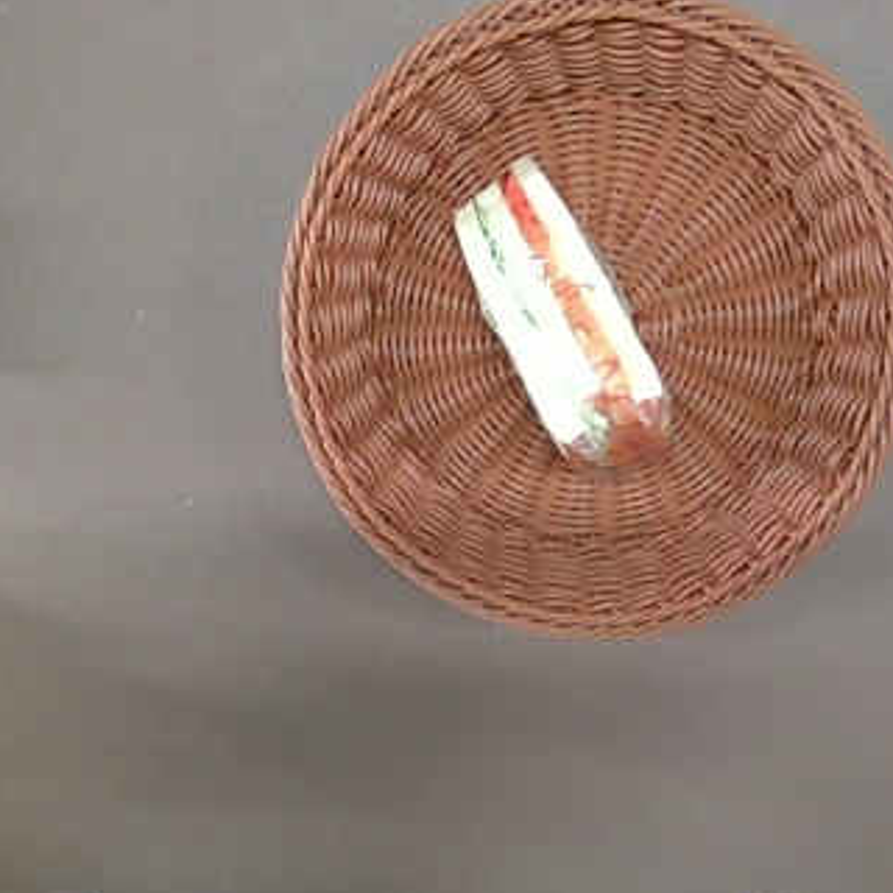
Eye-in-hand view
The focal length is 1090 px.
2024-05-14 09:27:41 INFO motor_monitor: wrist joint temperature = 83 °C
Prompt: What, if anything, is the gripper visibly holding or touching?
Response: Nothing visible

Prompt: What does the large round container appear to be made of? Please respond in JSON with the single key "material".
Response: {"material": "woven wicker or rattan-like strands"}

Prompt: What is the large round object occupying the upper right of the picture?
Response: A brown woven basket

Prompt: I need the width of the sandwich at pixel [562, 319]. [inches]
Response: To grasp the sandwich at pixel [562, 319], the gripper must open about 2.0 inches.

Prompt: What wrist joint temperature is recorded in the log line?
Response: 83 °C

